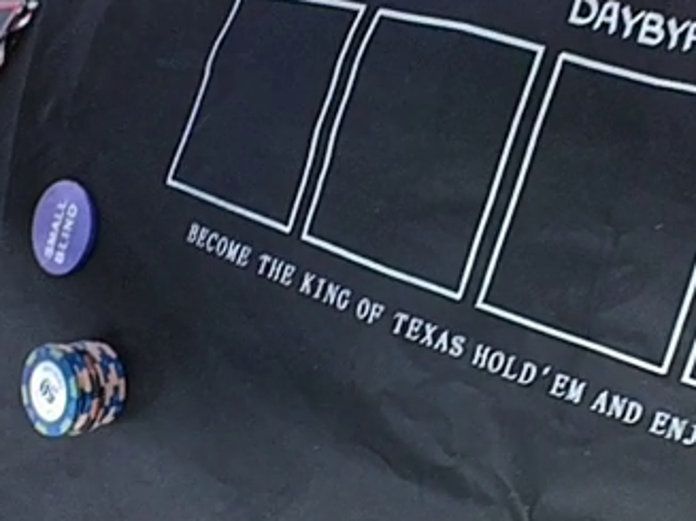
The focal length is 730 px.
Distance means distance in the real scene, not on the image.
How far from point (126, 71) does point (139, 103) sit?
21 millimetres

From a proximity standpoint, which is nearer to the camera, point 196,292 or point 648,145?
point 648,145

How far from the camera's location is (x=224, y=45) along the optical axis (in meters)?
0.315

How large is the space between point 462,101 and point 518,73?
23 millimetres

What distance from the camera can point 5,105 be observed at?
1.282 feet

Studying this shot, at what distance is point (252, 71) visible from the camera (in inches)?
12.06

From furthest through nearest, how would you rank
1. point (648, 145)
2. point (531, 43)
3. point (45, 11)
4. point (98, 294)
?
point (45, 11), point (98, 294), point (531, 43), point (648, 145)

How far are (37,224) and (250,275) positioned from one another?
0.463 ft

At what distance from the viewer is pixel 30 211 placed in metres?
0.368

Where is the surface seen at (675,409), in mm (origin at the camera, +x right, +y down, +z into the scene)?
(106, 51, 218)

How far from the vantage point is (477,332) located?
0.252 m

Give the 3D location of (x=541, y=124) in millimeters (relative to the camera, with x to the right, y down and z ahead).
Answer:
(68, -48, 246)

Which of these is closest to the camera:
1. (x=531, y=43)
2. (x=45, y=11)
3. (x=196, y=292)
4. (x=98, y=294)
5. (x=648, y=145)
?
(x=648, y=145)

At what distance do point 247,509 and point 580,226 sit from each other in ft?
0.579

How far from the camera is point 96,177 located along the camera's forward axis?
13.63 inches

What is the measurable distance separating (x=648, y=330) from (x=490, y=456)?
0.231 feet

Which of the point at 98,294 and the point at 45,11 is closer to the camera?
the point at 98,294

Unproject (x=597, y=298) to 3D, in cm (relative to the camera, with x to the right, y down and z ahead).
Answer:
(8.3, 1.4, 23.4)

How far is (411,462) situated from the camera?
0.260 meters

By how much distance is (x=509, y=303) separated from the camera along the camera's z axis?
24.7 centimetres

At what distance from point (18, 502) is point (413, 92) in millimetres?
303

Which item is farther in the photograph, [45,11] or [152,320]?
[45,11]

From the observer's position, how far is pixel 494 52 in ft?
0.838
